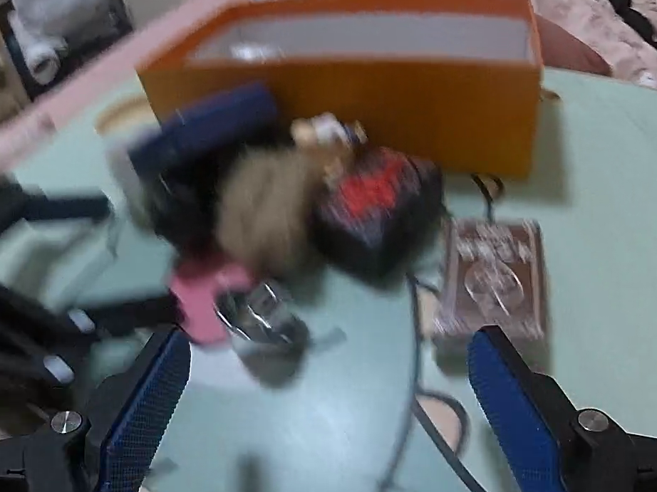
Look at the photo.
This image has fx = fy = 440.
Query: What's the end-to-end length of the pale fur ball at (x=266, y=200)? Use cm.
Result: 5.5 cm
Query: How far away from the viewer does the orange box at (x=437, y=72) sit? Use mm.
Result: 187 mm
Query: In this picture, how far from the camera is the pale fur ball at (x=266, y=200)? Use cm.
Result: 17.3 cm
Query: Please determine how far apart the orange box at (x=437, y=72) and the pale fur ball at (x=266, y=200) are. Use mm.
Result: 95 mm
